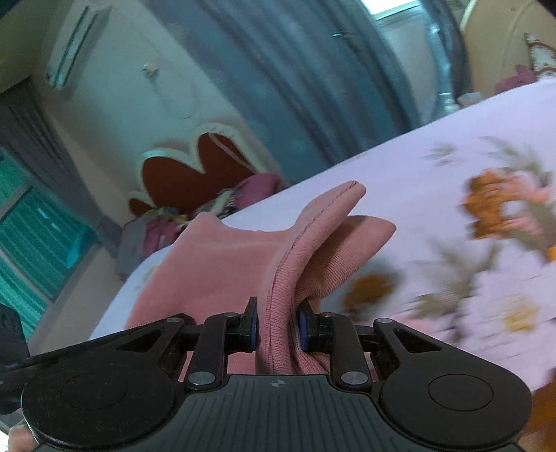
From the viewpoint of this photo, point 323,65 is 1.014 m away.
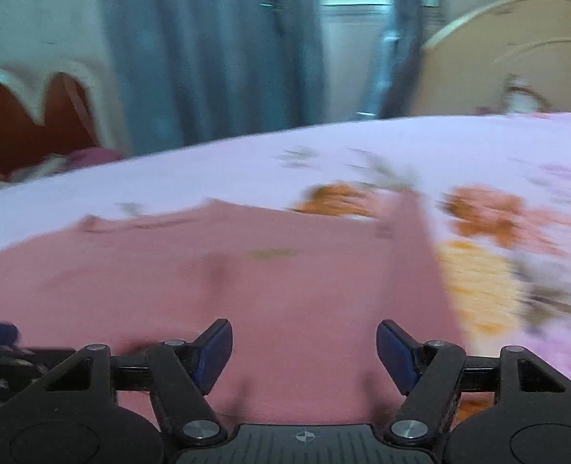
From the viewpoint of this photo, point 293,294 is 0.265 m away.
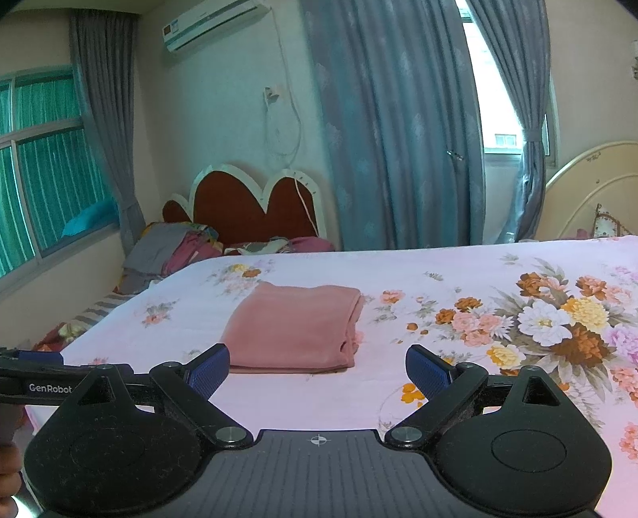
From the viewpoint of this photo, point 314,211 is 1.804 m away.
